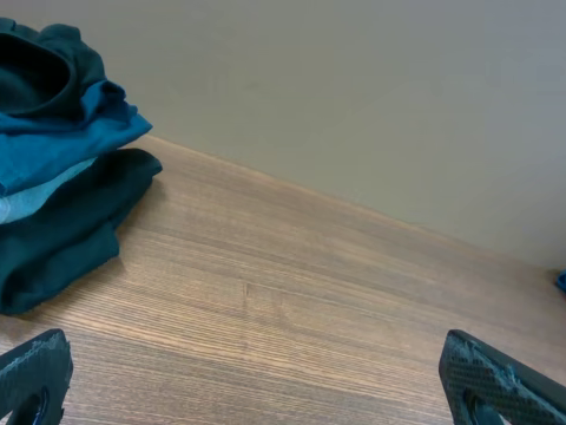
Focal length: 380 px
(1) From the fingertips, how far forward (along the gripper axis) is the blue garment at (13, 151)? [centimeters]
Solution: Approx. 18.1 cm
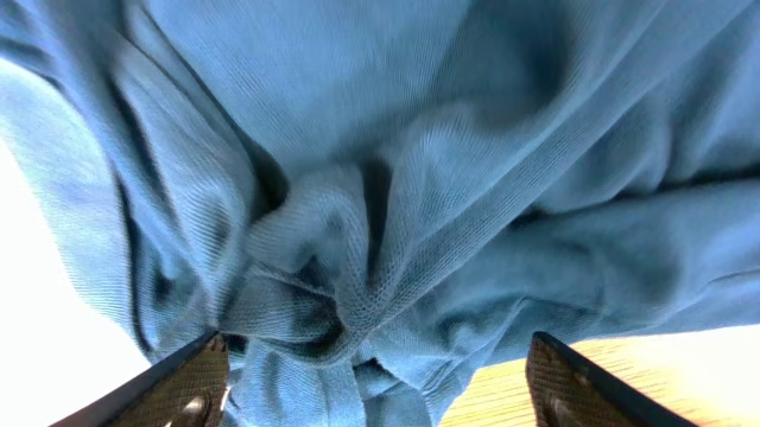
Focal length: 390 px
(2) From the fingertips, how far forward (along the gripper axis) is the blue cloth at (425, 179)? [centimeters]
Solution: Approx. 2.8 cm
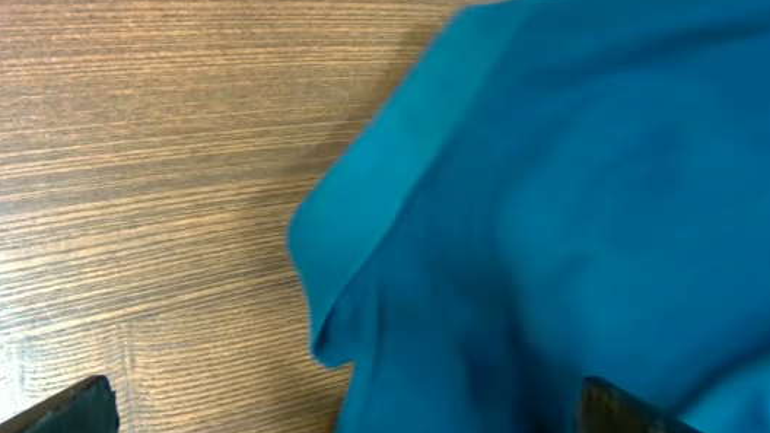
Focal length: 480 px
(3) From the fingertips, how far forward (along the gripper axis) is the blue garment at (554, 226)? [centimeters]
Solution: Approx. 14.9 cm
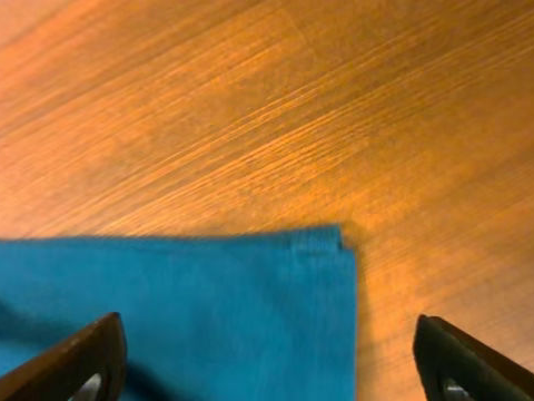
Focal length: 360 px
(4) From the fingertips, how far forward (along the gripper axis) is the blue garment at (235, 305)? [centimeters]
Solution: Approx. 10.4 cm
